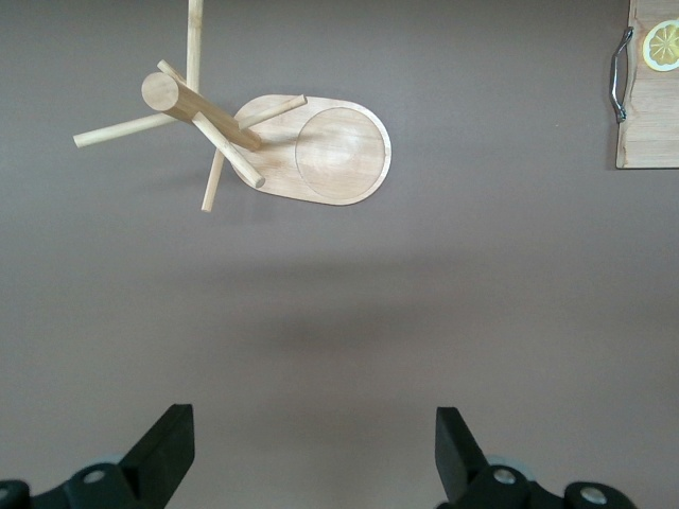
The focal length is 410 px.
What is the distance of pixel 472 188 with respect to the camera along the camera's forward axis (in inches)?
22.14

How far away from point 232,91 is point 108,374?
0.443 metres

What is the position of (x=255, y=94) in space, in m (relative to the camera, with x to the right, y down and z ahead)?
(-0.115, -0.215, 0.538)

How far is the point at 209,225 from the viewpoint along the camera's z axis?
1.857 feet

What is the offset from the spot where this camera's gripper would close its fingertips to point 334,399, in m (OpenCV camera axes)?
(-0.002, 0.147, 0.448)

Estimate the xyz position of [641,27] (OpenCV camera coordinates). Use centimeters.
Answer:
(37.9, -29.4, 51.9)

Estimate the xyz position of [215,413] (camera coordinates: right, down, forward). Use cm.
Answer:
(-19.0, 23.1, 61.3)

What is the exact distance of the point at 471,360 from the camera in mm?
605

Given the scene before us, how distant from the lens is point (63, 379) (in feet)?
1.971

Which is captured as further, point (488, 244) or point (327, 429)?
point (327, 429)

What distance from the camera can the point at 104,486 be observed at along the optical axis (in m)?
0.099

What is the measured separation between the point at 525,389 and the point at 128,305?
23.42 inches

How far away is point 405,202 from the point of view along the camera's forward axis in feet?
1.851

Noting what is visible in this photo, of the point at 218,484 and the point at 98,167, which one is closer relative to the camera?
the point at 98,167

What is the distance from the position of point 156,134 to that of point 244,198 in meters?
0.143

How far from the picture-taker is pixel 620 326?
599 mm

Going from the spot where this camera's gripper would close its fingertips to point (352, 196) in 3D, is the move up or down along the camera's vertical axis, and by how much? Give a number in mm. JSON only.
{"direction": "up", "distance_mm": 146}

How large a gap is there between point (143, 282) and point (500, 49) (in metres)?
0.578

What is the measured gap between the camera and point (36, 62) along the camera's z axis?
1.730 ft

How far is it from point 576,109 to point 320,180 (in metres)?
0.356

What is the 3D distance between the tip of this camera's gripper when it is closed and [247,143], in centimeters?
39.4

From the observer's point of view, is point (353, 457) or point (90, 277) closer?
point (90, 277)

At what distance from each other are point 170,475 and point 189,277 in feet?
1.567

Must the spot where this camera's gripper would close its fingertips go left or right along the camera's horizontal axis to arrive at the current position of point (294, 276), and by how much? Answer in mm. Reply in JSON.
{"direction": "left", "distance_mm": 58}

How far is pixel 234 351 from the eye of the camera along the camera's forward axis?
59.8cm
